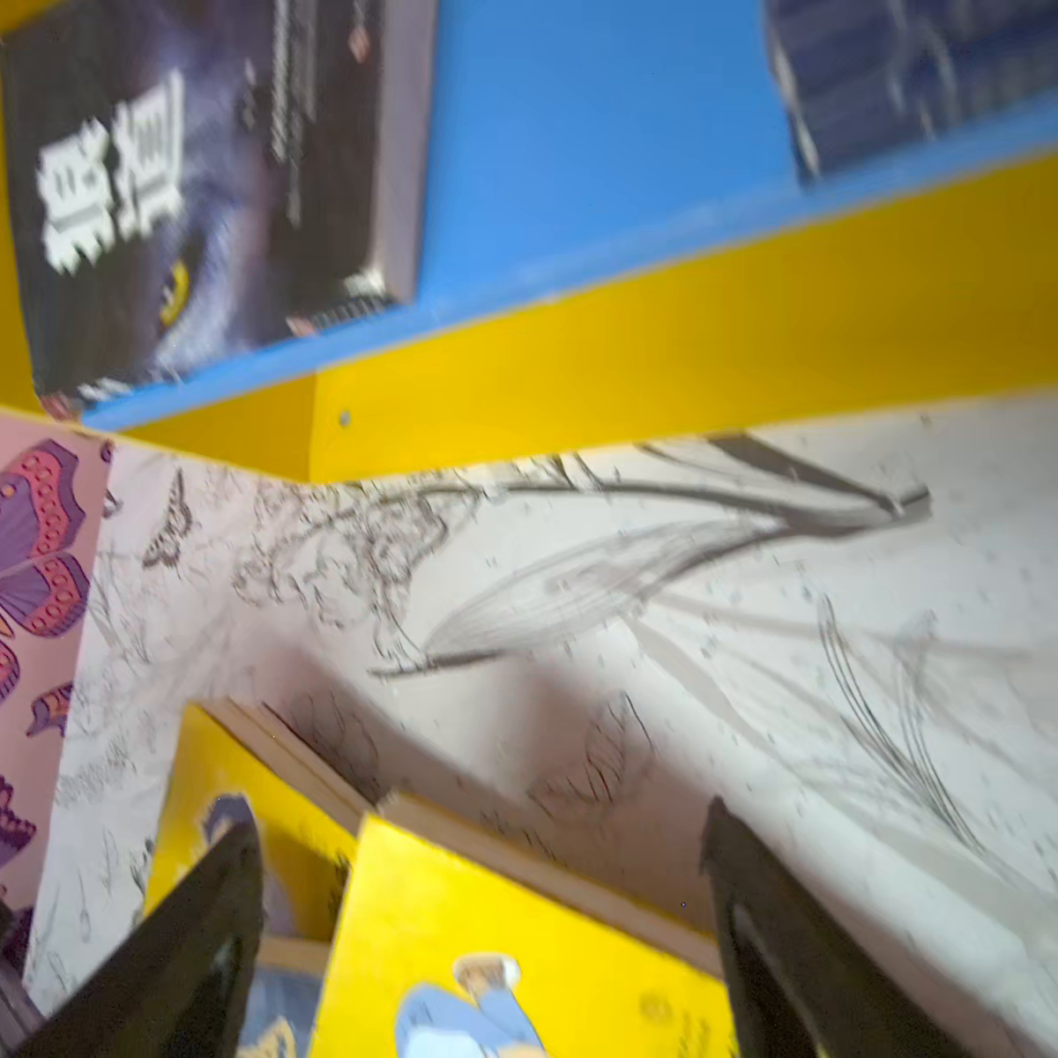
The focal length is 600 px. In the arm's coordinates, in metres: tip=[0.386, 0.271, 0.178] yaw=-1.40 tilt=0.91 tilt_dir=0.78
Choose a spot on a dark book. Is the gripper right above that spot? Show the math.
Dark book: at (218, 130)
Where the gripper would land: (741, 744)
Error right in the picture ≈ -0.102 m
Error up in the picture ≈ 0.189 m
Picture right, in the arm's axes = (cos(yaw), sin(yaw)) = (cos(-1.40), sin(-1.40)) = (0.170, -0.985)
Picture up, in the arm's axes = (-sin(yaw), cos(yaw)) = (0.985, 0.170)
Move = error right × picture right + error up × picture up = -0.102 × (0.170, -0.985) + 0.189 × (0.985, 0.170) = (0.169, 0.133) m
New position = tip + move = (0.386, 0.271) + (0.169, 0.133) = (0.555, 0.404) m
Length of the move = √(0.169² + 0.133²) = 0.215 m
Lined up (within 0.02 m)? 0.215 ≥ 0.02, so no
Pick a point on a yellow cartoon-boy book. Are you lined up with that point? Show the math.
Yellow cartoon-boy book: at (224, 787)
Where the gripper would land: (741, 744)
Error right in the picture ≈ -0.254 m
Error up in the picture ≈ -0.029 m
Picture right, in the arm's axes = (cos(yaw), sin(yaw)) = (cos(-1.40), sin(-1.40)) = (0.170, -0.985)
Picture up, in the arm's axes = (-sin(yaw), cos(yaw)) = (0.985, 0.170)
Move = error right × picture right + error up × picture up = -0.254 × (0.170, -0.985) + (-0.029) × (0.985, 0.170) = (-0.072, 0.245) m
New position = tip + move = (0.386, 0.271) + (-0.072, 0.245) = (0.314, 0.516) m
Length of the move = √((-0.072)² + 0.245²) = 0.255 m
Lined up (within 0.02 m)? 0.255 ≥ 0.02, so no
